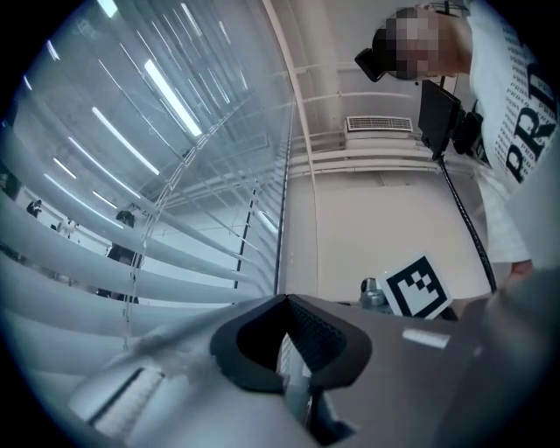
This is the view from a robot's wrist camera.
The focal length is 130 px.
Can you estimate how far the surface at (335, 206) is from the surface at (355, 213) (meters)?
Answer:
0.28 meters
how far behind the surface at (380, 255), depth-wise, is the surface at (370, 214) (meters)?
Answer:
0.23 meters
The surface at (358, 180) is it farther from camera than the surface at (376, 130)?
Answer:
yep
Camera-to-surface at (390, 220) range (meters)?
Answer:
1.40 meters
the depth at the surface at (335, 206) (meters)?
Answer:
1.66 meters
Compute the depth of the surface at (355, 213) in camera coordinates. Report lengths in meters.
Answer:
1.55 meters
Measure how far the surface at (370, 214) and the surface at (376, 130) are from each other. Report lengths in meters.
Answer:
1.07 meters
Length of the straight line joining the surface at (380, 255) and the surface at (390, 220) (meters)?
Answer:
0.49 meters
